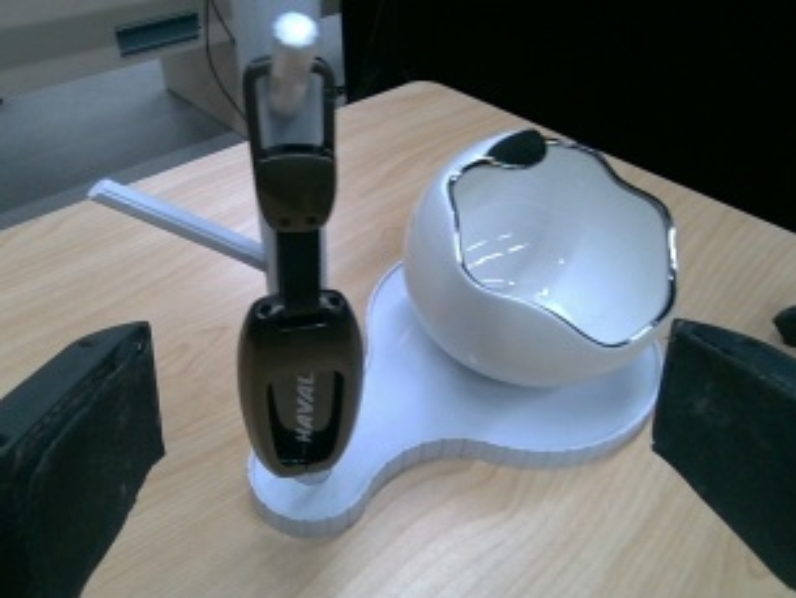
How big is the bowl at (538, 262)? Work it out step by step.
Real size ≈ 12.1 cm
Edges: (431, 182), (644, 346)
Size in pixels = √((644 - 431)² + (346 - 182)²) = 269 px
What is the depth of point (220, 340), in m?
0.336
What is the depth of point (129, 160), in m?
1.630
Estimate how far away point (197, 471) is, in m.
0.273
